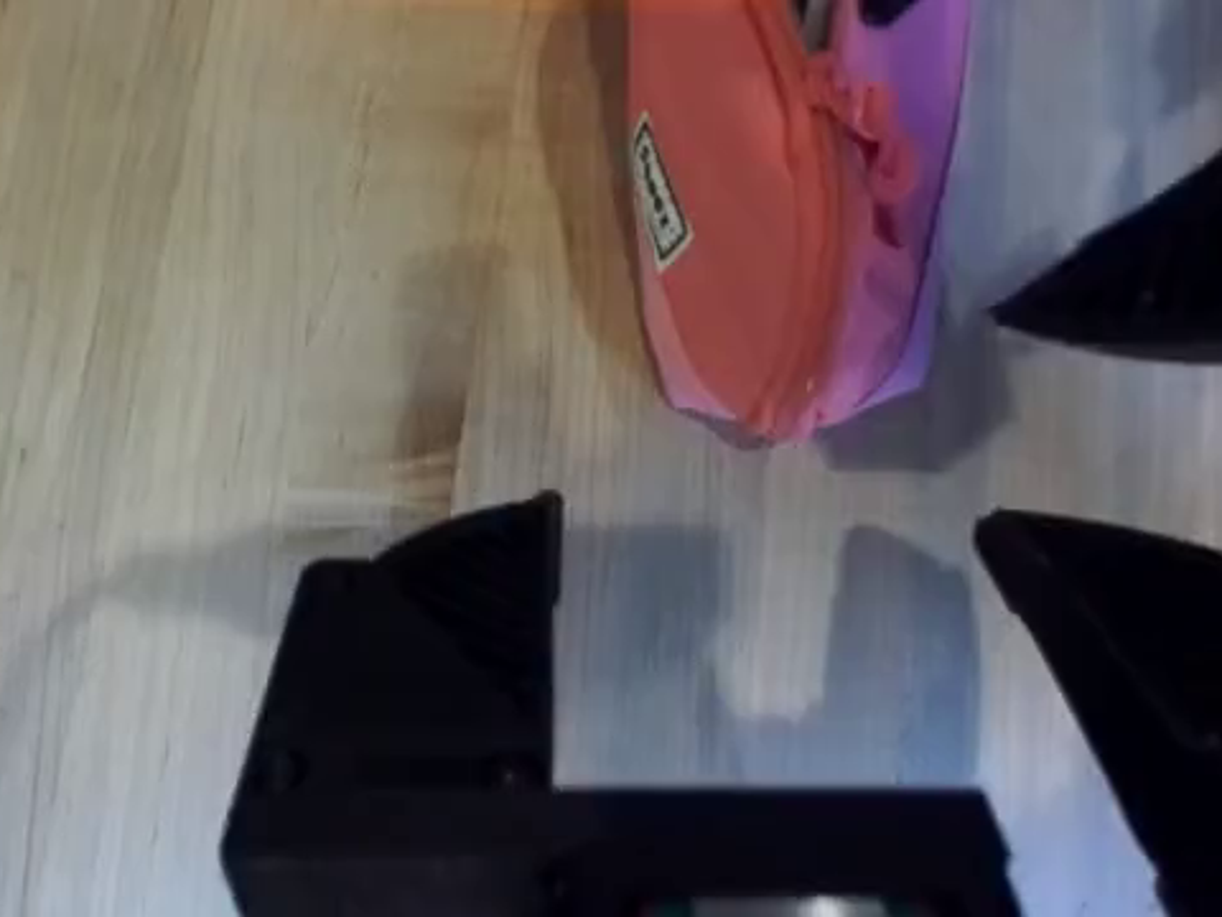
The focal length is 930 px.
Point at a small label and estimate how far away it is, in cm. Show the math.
Location: (655, 192)
Opposite edges: (636, 125), (676, 257)
Apparent size = √((676 − 636)² + (257 − 125)²) = 138 px
Real size ≈ 3.8 cm
Depth = focal length × real size / apparent size = 930 × 3.8 / 138 = 25.6 cm
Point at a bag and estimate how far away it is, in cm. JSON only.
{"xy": [790, 143], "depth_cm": 20.1}
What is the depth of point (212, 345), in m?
0.264
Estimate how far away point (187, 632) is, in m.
0.251
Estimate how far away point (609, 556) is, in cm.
26.6
